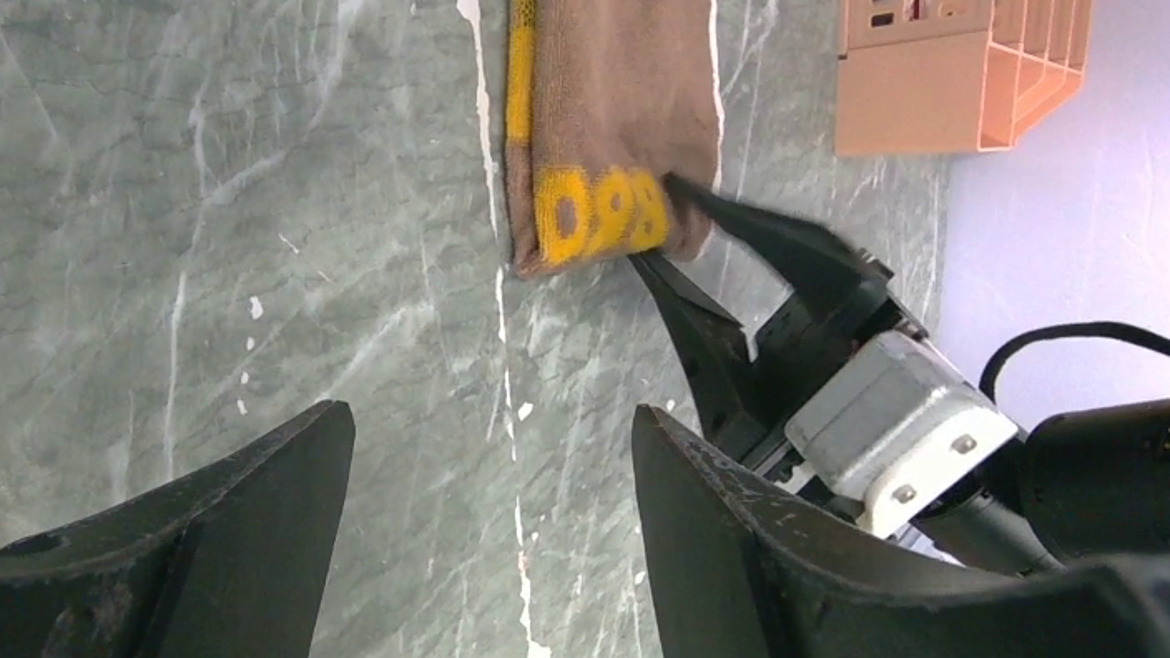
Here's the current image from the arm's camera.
Query: To grasp the yellow printed motif near column 615, row 210, what opening width is needed?
Result: 32 millimeters
